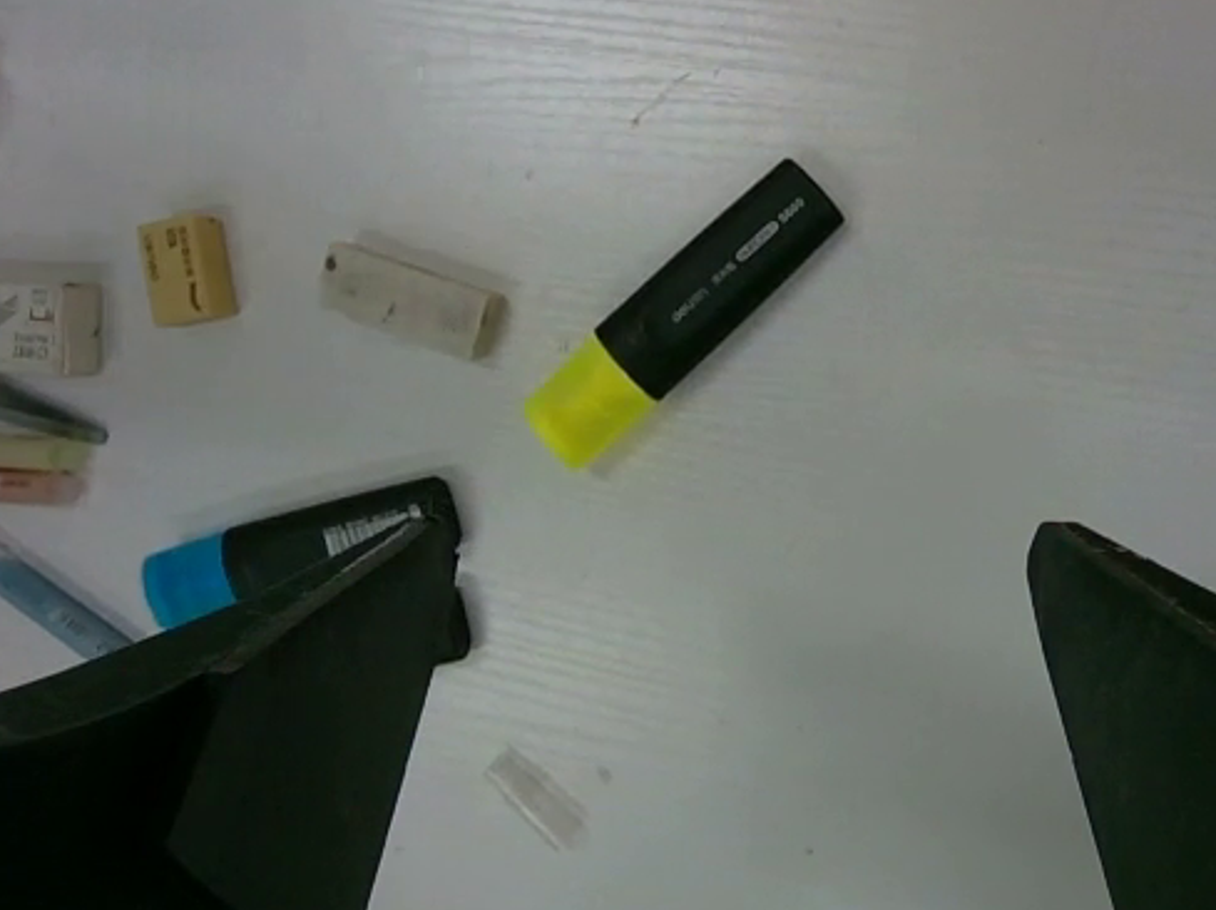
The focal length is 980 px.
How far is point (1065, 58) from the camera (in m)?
0.26
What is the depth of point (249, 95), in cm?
30.5
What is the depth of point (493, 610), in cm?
30.1
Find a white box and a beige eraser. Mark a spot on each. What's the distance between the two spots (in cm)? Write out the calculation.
White box: at (6, 326), depth ≈ 31.1 cm
Beige eraser: at (182, 247), depth ≈ 30.0 cm
Gap across the image ≈ 6.8 cm
Depth gap = 31.1 − 30.0 = 1.1 cm
Distance = √(gap across the image² + depth gap²) = √(6.8² + 1.1²) = 6.9 cm
